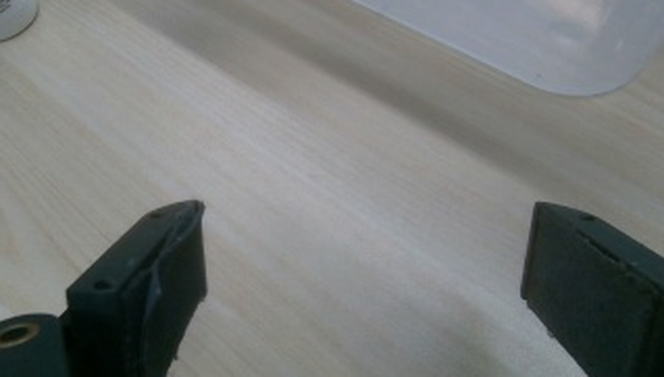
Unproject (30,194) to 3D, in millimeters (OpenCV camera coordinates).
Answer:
(-105, 2, 154)

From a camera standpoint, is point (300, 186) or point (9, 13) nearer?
point (300, 186)

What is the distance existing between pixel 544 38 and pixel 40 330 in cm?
17.8

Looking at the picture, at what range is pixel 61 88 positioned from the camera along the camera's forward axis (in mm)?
174

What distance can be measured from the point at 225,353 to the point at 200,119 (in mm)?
82

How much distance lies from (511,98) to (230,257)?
0.359 ft

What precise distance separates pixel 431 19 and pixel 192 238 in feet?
0.44

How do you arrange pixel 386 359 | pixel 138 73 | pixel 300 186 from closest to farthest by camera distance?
pixel 386 359 < pixel 300 186 < pixel 138 73

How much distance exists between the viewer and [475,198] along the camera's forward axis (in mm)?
143

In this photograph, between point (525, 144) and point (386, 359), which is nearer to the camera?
point (386, 359)

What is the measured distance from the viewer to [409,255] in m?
0.14

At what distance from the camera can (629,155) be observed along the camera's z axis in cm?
14.7

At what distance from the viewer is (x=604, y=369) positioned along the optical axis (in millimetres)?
75

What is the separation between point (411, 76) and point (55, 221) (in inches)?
5.26

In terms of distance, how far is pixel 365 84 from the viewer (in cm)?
16.6

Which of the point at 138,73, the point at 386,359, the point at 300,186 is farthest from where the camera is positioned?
the point at 138,73

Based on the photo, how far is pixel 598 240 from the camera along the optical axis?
78 millimetres

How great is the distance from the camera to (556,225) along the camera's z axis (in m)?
0.09

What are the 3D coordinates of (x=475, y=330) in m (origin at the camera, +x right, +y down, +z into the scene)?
(0.040, 0.039, 0.126)

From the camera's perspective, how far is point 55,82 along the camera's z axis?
0.18 m

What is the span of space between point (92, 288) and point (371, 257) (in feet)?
0.29

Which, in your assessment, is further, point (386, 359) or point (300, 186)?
point (300, 186)

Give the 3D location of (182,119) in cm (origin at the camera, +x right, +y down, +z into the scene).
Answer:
(-5.5, -2.5, 16.4)
